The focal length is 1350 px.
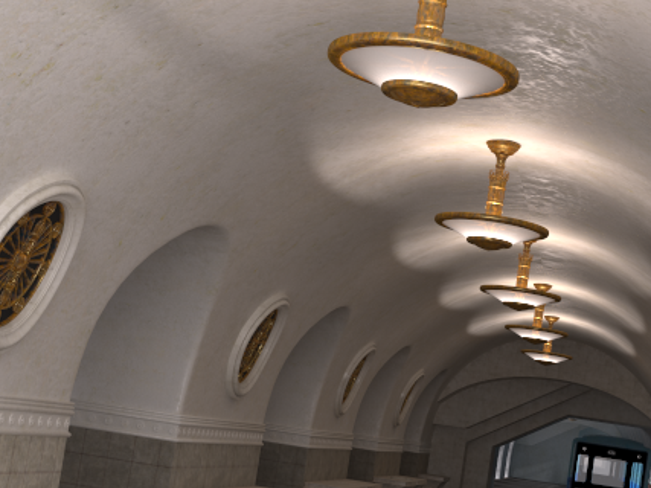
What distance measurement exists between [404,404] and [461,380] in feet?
15.1

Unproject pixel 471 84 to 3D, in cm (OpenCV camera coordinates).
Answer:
(75, -81, 692)

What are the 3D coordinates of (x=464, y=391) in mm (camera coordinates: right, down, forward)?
(3269, 3466, 31596)

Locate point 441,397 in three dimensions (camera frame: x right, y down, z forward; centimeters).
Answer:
(266, 351, 3078)

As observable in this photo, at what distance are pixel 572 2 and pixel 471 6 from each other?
2.58ft

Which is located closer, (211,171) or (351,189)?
(211,171)

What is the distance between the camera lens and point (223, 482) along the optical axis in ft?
47.5

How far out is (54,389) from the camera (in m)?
9.78

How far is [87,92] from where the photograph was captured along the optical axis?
8.01 meters

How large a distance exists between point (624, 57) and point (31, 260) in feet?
13.0

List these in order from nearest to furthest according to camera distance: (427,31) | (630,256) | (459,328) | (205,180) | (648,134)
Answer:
(427,31) → (648,134) → (205,180) → (630,256) → (459,328)

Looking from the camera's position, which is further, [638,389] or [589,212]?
[638,389]

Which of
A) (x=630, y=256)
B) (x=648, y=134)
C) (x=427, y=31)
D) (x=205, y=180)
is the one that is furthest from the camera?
(x=630, y=256)

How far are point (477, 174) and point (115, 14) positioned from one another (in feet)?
21.1

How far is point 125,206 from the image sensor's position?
962 cm

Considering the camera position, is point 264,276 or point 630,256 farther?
point 630,256

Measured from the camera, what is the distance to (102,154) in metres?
8.78

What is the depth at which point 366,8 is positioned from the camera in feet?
27.7

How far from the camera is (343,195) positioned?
1292 cm

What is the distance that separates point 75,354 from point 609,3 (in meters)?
4.74

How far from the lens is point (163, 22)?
780 centimetres

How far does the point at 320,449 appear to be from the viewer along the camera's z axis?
63.6 feet

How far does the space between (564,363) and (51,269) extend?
22.7 metres
